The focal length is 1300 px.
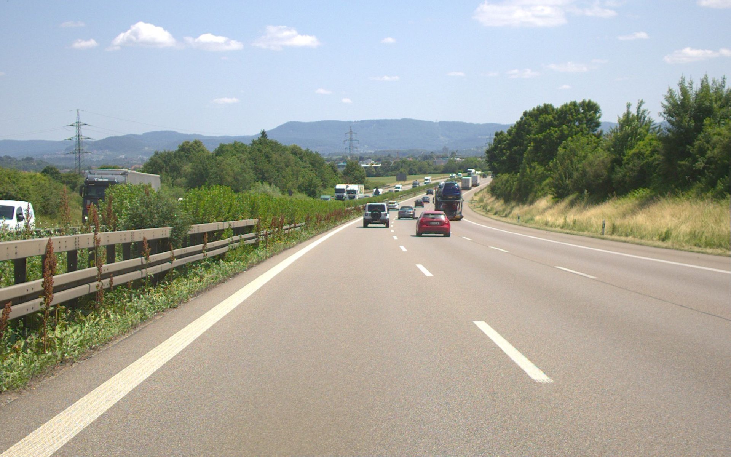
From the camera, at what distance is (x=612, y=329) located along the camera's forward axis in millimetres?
16959

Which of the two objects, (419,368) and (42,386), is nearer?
(42,386)

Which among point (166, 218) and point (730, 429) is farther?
point (166, 218)

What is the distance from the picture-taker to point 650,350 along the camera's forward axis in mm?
14503

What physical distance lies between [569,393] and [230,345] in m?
4.74

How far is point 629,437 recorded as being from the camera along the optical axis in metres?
8.86

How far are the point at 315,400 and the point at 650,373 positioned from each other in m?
3.72

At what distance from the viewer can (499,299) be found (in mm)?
22231

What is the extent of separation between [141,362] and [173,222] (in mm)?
11389

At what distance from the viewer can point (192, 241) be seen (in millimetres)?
24826

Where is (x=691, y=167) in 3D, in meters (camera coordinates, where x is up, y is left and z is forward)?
(3.42, -20.07, 79.62)

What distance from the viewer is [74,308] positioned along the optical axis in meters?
14.3

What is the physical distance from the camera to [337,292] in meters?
23.7

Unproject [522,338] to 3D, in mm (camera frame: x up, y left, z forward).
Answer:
(-1356, -1895, 15555)

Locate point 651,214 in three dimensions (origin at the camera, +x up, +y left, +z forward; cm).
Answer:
(54, -1721, 7773)

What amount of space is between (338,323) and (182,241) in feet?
25.4

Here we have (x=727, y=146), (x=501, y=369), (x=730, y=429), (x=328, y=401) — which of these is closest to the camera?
(x=730, y=429)

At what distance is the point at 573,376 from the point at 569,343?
9.83 ft

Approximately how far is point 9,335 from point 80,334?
2.50 m

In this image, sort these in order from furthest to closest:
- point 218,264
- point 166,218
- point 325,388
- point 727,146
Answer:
point 727,146 → point 218,264 → point 166,218 → point 325,388

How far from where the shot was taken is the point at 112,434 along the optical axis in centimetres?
884

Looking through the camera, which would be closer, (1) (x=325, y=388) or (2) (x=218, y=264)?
(1) (x=325, y=388)

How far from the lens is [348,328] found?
1667cm
